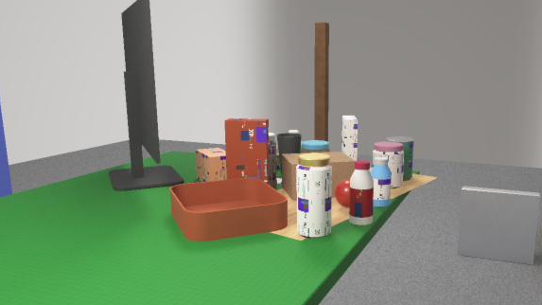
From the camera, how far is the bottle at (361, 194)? 96.4 cm
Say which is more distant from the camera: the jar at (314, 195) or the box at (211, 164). the box
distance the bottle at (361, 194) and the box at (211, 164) 44.6 cm
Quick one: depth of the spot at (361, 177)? 96.3 cm
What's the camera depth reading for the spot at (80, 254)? 87.4 cm
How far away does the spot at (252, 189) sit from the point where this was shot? 115.2 cm
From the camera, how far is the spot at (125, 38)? 152.6 cm
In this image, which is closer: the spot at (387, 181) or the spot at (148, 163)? the spot at (387, 181)
